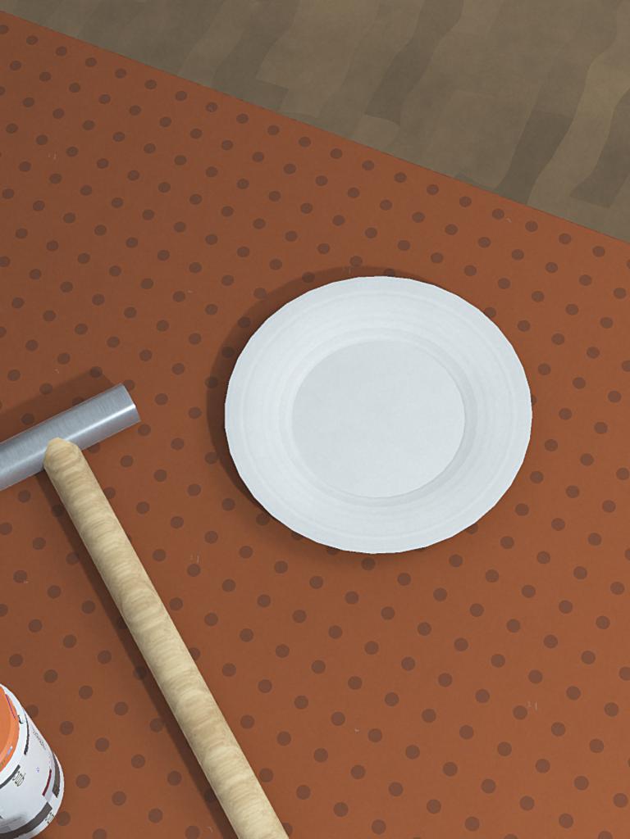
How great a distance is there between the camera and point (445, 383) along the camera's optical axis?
1126mm

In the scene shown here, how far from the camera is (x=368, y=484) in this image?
109.9cm

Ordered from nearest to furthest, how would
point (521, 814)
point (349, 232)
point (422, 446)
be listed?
point (521, 814) < point (422, 446) < point (349, 232)

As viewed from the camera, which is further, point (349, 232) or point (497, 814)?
point (349, 232)

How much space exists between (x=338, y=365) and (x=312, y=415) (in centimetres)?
4.0

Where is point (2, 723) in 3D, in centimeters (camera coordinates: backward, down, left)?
(-90.1, 15.6, 16.0)

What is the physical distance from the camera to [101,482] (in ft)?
3.643

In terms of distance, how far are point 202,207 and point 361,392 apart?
17.9 cm

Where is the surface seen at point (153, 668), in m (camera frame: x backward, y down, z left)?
(-1.037, 0.147, 0.095)

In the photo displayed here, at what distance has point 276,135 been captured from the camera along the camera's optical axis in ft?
3.993

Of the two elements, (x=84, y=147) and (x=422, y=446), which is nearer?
(x=422, y=446)

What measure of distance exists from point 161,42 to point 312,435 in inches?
48.91

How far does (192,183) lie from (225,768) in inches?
16.28

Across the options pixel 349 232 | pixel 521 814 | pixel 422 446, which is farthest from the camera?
pixel 349 232

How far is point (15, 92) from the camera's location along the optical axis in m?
1.241

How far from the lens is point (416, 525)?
107.6 centimetres

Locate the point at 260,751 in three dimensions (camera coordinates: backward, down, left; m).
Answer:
(-1.033, 0.195, 0.032)

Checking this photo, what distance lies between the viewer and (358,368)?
113.3cm

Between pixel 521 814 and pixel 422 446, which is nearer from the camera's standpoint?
pixel 521 814

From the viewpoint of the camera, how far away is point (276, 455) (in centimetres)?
110.3

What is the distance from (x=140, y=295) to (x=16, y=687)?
0.275 meters

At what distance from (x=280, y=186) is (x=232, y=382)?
0.160m

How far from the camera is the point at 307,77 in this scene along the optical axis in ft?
7.242
